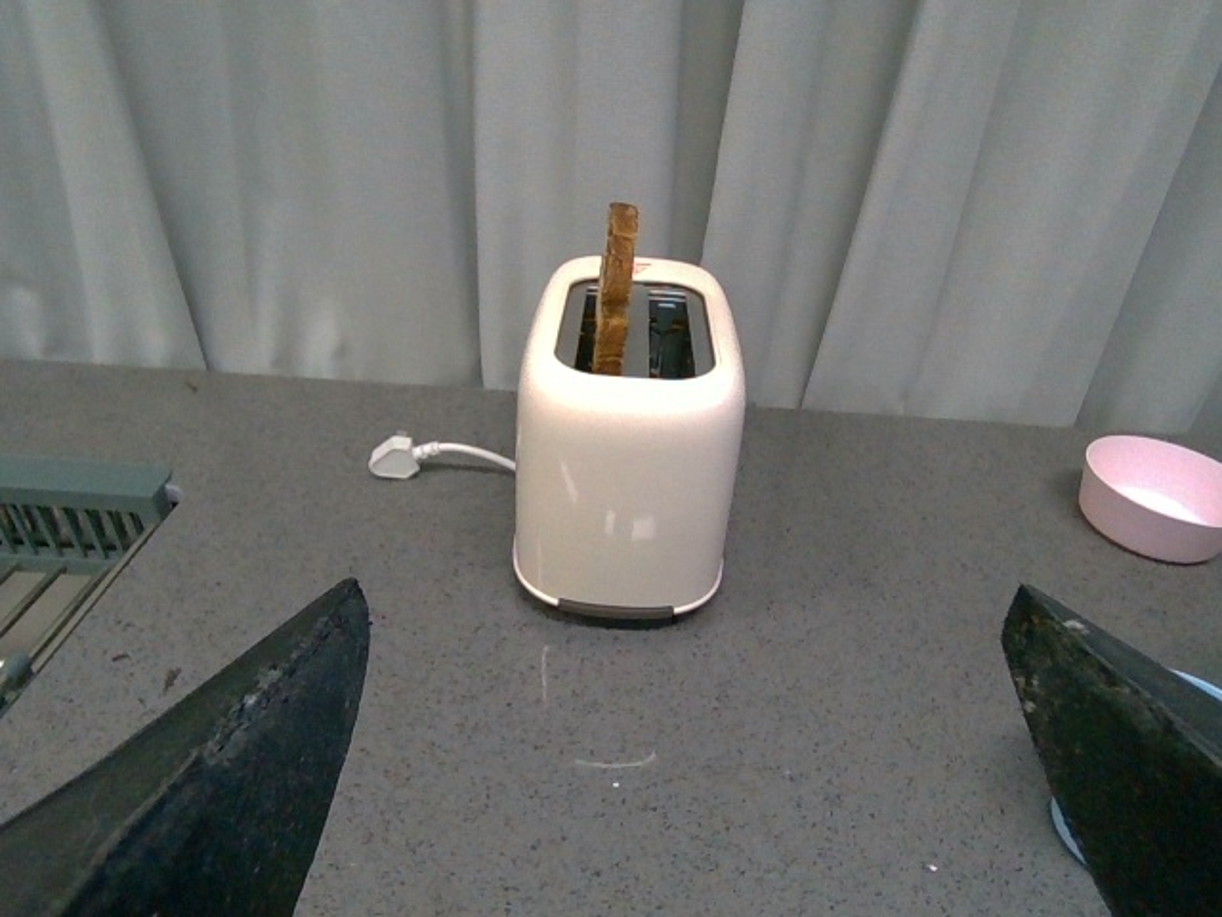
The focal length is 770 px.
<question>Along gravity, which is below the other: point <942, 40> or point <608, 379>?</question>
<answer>point <608, 379></answer>
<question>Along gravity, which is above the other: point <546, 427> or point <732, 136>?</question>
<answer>point <732, 136></answer>
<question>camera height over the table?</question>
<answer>349 millimeters</answer>
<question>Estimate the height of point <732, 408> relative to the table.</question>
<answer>151 millimeters</answer>
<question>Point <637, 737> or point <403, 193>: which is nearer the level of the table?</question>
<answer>point <637, 737></answer>
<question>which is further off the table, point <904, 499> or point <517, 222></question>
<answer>point <517, 222></answer>
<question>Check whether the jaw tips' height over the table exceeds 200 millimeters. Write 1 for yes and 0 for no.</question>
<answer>1</answer>
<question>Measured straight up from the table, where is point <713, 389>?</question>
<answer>162 millimeters</answer>
